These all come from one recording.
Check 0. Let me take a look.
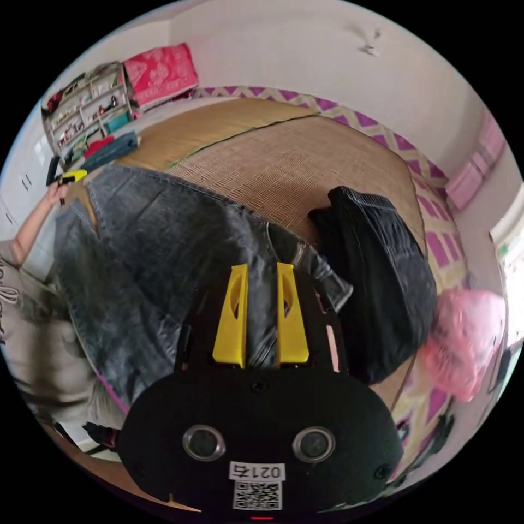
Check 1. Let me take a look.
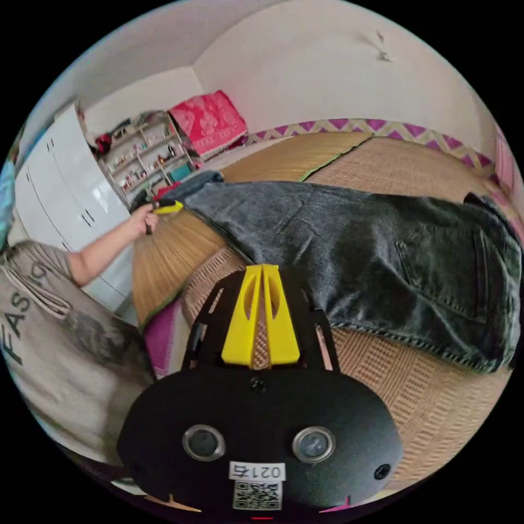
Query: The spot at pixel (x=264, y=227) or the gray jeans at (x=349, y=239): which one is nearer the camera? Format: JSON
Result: {"result": "gray jeans at (x=349, y=239)"}
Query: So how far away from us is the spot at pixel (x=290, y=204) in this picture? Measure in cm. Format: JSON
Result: {"result_cm": 45.5}
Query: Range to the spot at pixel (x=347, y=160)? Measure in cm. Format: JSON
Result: {"result_cm": 63.0}
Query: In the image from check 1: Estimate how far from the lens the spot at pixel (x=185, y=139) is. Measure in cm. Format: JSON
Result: {"result_cm": 193.6}
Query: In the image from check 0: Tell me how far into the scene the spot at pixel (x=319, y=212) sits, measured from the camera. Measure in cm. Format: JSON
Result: {"result_cm": 37.9}
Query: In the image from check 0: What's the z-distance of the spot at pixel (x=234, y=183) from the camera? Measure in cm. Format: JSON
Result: {"result_cm": 44.6}
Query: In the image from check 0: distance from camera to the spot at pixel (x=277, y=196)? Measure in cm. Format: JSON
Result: {"result_cm": 43.4}
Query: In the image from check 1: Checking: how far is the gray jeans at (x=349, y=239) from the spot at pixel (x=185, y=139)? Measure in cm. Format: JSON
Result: {"result_cm": 310.0}
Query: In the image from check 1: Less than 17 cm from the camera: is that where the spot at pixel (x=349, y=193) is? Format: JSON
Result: {"result": false}
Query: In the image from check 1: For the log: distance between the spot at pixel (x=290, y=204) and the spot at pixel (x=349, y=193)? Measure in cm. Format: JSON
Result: {"result_cm": 19.3}
